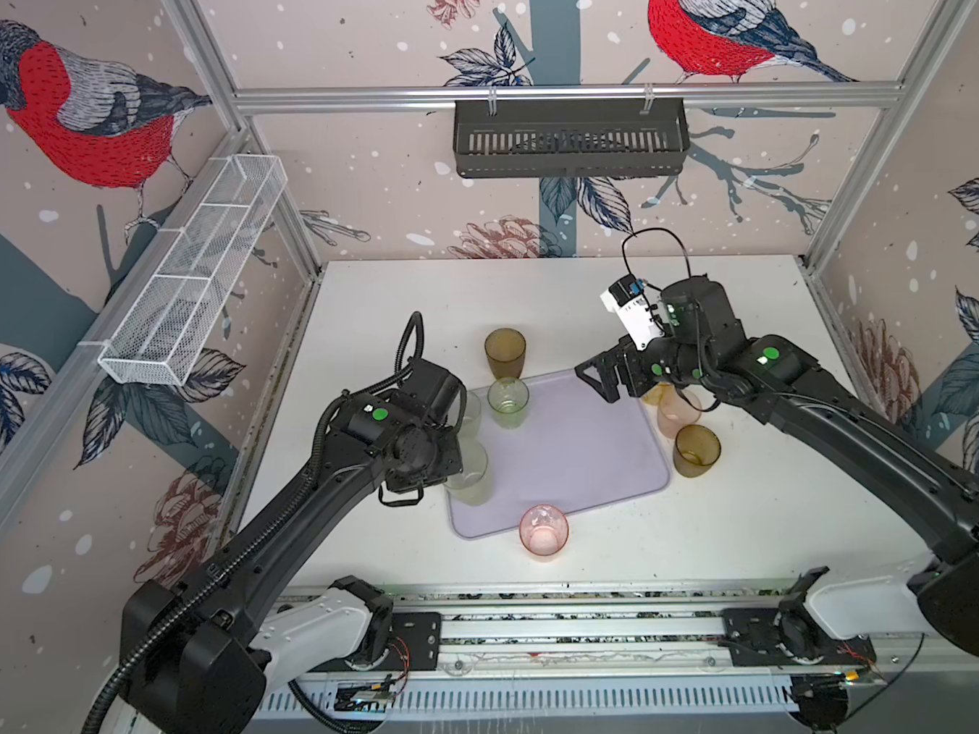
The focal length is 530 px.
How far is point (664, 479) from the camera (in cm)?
89.4
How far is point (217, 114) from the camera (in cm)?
93.7
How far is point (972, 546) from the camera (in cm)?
40.7
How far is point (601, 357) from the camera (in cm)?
65.3
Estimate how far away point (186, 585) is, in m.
0.407
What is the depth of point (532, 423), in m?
0.967
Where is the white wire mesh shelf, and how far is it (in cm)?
(161, 334), 71.5 cm
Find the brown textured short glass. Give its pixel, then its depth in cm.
(696, 449), 89.9 cm
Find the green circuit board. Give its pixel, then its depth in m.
(381, 697), 0.706 m
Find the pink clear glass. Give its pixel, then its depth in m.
(544, 532), 0.838 m
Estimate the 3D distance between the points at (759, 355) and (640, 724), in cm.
53.2
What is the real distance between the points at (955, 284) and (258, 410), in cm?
125.2
